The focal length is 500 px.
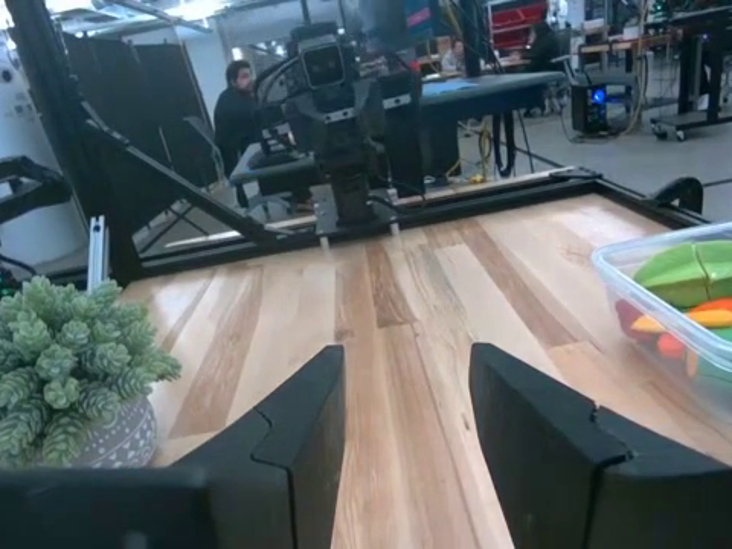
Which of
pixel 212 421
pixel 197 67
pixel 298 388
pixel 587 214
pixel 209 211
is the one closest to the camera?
pixel 298 388

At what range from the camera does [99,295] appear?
13.70 inches

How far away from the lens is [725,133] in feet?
13.84

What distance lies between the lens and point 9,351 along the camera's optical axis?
29.1 cm

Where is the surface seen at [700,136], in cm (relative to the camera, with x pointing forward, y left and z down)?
(427.6, -289.1, -119.1)

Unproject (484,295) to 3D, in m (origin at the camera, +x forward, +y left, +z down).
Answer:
(0.514, -0.122, 0.021)

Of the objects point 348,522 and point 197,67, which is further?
point 197,67

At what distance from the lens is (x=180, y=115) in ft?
14.96

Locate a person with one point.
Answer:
[238,105]

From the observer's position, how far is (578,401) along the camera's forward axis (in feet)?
0.25

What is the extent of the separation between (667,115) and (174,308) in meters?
5.38

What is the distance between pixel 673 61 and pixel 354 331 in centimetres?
556.9

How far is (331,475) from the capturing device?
84 mm

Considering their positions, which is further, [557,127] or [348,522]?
[557,127]

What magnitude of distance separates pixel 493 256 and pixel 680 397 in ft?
0.97

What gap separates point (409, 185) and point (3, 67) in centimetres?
417.3

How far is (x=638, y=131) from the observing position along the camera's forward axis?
4.81 m

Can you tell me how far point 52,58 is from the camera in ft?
2.10
